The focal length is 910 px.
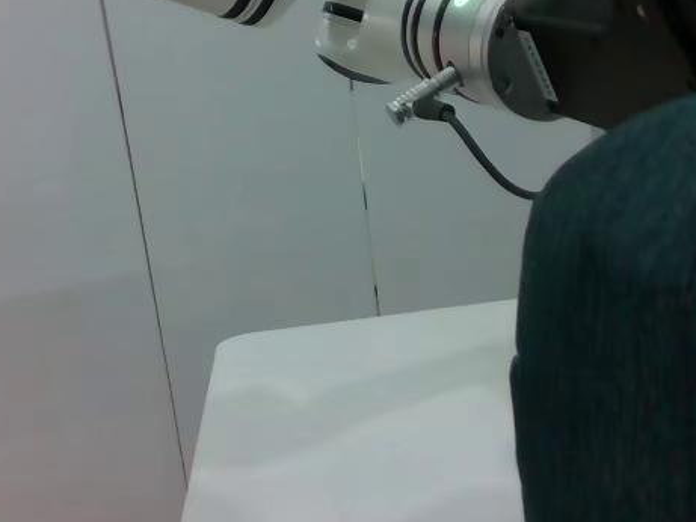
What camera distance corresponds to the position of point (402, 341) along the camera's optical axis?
2.241 ft

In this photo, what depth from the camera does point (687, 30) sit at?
0.285 m

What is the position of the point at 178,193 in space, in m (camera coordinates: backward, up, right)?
(-1.518, 0.112, -0.282)

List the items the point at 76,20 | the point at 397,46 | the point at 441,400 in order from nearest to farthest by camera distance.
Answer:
the point at 397,46 < the point at 441,400 < the point at 76,20

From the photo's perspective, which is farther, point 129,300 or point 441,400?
point 129,300

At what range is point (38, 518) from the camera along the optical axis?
167.1 centimetres

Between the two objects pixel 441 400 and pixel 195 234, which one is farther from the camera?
pixel 195 234

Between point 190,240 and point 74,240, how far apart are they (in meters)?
0.196

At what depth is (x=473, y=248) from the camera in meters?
1.506

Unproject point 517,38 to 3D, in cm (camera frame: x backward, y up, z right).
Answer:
(-36.3, 8.9, 6.7)

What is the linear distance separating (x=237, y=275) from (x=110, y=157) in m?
0.286

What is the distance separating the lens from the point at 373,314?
1.548 m

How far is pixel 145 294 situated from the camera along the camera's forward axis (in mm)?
1561

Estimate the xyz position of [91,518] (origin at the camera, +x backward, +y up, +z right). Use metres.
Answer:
(-1.665, -0.464, -0.463)

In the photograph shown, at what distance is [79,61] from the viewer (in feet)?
4.771

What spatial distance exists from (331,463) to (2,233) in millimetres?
1183

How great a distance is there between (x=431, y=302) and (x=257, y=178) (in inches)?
14.03

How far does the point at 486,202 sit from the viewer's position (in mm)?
1483

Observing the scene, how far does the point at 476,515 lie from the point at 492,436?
82 mm

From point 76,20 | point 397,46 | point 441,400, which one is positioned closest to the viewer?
point 397,46

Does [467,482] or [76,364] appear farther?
[76,364]

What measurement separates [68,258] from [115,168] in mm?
179

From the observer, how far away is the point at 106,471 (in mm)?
1642
